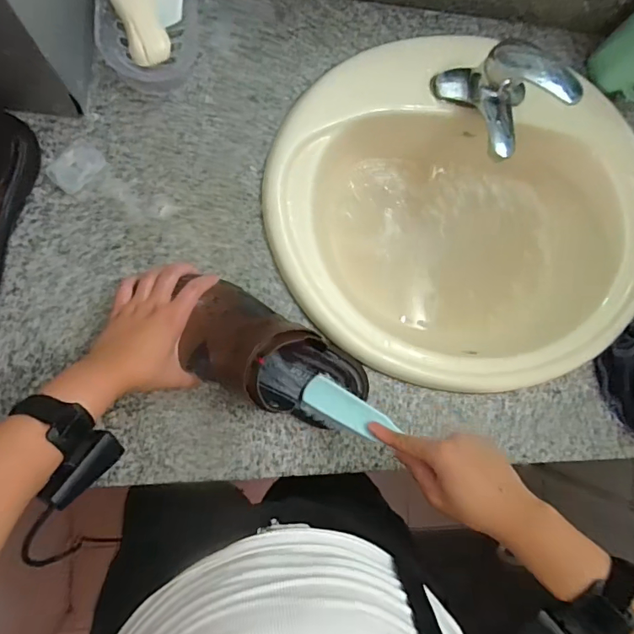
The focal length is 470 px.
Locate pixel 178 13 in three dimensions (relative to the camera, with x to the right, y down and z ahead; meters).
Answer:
(-0.154, -0.337, 0.523)

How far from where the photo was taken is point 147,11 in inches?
19.84

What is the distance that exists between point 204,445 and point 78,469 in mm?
160

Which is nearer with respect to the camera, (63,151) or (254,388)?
(254,388)

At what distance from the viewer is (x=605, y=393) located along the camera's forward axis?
620 mm

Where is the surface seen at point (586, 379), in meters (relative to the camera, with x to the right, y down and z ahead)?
(0.356, 0.083, 0.623)

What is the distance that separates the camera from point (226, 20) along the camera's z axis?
569 mm

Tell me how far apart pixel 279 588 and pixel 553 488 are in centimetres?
106.7

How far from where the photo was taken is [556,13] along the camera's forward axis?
620 millimetres

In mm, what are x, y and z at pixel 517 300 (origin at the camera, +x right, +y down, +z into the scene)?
(290, -24, 683)

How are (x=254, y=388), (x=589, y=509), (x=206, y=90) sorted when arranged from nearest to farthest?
(x=254, y=388), (x=206, y=90), (x=589, y=509)

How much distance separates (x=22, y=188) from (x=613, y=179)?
0.732 metres

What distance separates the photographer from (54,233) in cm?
52.2

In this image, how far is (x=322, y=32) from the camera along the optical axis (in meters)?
0.593

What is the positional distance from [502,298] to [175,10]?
0.552 m

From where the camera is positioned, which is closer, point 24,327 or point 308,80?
point 24,327

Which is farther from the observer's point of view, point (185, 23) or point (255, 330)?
point (185, 23)

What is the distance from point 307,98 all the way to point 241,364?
13.62 inches

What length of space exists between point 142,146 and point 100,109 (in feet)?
0.195

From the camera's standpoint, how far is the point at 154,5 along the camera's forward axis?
0.508 m

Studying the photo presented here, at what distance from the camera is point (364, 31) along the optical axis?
60.2 cm

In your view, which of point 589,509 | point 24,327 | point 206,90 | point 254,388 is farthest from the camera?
point 589,509

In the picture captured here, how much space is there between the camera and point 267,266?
561mm
